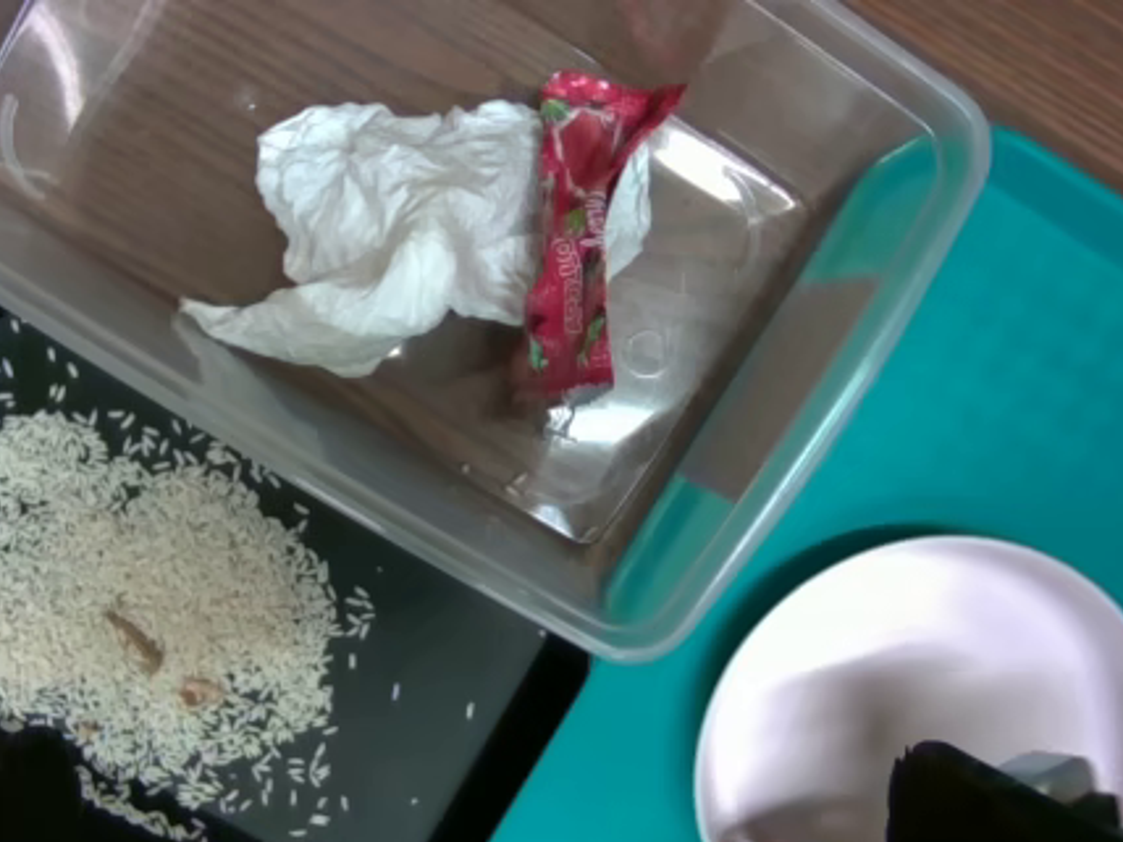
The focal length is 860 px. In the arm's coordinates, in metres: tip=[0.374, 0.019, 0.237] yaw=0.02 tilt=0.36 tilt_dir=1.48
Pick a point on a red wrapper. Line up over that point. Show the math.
Red wrapper: at (599, 114)
Going straight down, the gripper lands at: (465, 536)
Gap right in the image ≈ 0.048 m
Gap up in the image ≈ 0.140 m
Image right, in the arm's axes = (cos(yaw), sin(yaw)) = (cos(0.02), sin(0.02)) = (1.000, 0.020)
Image up, in the arm's axes = (-sin(yaw), cos(yaw)) = (-0.020, 1.000)
Move = gap right × image right + gap up × image up = 0.048 × (1.000, 0.020) + 0.140 × (-0.020, 1.000) = (0.045, 0.141) m
New position = tip + move = (0.374, 0.019) + (0.045, 0.141) = (0.419, 0.160) m
Length of the move = √(0.045² + 0.141²) = 0.148 m
Lined up already (within 0.02 m)? 0.148 ≥ 0.02, so no
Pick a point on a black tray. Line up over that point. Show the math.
Black tray: at (452, 646)
Going straight down, the gripper lands at: (465, 536)
Gap right in the image ≈ -0.004 m
Gap up in the image ≈ -0.060 m
Image right, in the arm's axes = (cos(yaw), sin(yaw)) = (cos(0.02), sin(0.02)) = (1.000, 0.020)
Image up, in the arm's axes = (-sin(yaw), cos(yaw)) = (-0.020, 1.000)
Move = gap right × image right + gap up × image up = -0.004 × (1.000, 0.020) + (-0.060) × (-0.020, 1.000) = (-0.003, -0.060) m
New position = tip + move = (0.374, 0.019) + (-0.003, -0.060) = (0.371, -0.041) m
Length of the move = √((-0.003)² + (-0.060)²) = 0.060 m
Lined up already (within 0.02 m)? 0.060 ≥ 0.02, so no
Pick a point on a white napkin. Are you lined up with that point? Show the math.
White napkin: at (400, 195)
Going straight down, the gripper lands at: (465, 536)
Gap right in the image ≈ -0.021 m
Gap up in the image ≈ 0.106 m
Image right, in the arm's axes = (cos(yaw), sin(yaw)) = (cos(0.02), sin(0.02)) = (1.000, 0.020)
Image up, in the arm's axes = (-sin(yaw), cos(yaw)) = (-0.020, 1.000)
Move = gap right × image right + gap up × image up = -0.021 × (1.000, 0.020) + 0.106 × (-0.020, 1.000) = (-0.023, 0.106) m
New position = tip + move = (0.374, 0.019) + (-0.023, 0.106) = (0.351, 0.125) m
Length of the move = √((-0.023)² + 0.106²) = 0.108 m
Lined up (within 0.02 m)? 0.108 ≥ 0.02, so no
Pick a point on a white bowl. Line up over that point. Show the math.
White bowl: at (948, 641)
Going straight down, the gripper lands at: (465, 536)
Gap right in the image ≈ 0.195 m
Gap up in the image ≈ -0.057 m
Image right, in the arm's axes = (cos(yaw), sin(yaw)) = (cos(0.02), sin(0.02)) = (1.000, 0.020)
Image up, in the arm's axes = (-sin(yaw), cos(yaw)) = (-0.020, 1.000)
Move = gap right × image right + gap up × image up = 0.195 × (1.000, 0.020) + (-0.057) × (-0.020, 1.000) = (0.196, -0.053) m
New position = tip + move = (0.374, 0.019) + (0.196, -0.053) = (0.570, -0.034) m
Length of the move = √(0.196² + (-0.053)²) = 0.203 m
Lined up already (within 0.02 m)? 0.203 ≥ 0.02, so no
